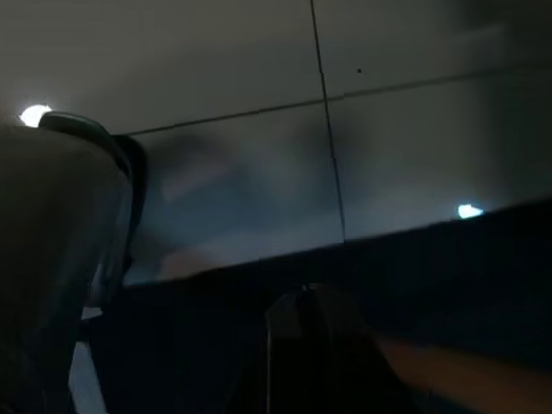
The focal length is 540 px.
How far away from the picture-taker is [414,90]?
64.0 centimetres

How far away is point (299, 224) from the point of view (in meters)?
0.628

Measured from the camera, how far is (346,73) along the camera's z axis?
0.613 metres

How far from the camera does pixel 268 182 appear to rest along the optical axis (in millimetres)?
612

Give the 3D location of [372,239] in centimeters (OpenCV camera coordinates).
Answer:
(11.5, 3.9, 65.1)

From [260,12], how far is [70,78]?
8.33 inches

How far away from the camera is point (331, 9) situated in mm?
598

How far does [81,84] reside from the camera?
1.809 feet

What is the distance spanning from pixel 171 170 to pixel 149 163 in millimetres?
25

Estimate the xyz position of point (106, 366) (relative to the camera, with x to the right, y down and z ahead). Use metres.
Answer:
(-0.192, 0.182, 0.601)

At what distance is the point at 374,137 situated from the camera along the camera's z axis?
2.081 ft

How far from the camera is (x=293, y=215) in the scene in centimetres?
62.5

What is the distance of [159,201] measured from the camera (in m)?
0.587

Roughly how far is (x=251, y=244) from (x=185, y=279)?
0.085 metres

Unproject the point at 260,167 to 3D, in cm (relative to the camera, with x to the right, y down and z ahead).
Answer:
(-1.8, -4.4, 60.6)

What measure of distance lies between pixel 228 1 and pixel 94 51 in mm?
149

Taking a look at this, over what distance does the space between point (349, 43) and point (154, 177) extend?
26.4 cm

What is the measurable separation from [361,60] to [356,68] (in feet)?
0.035
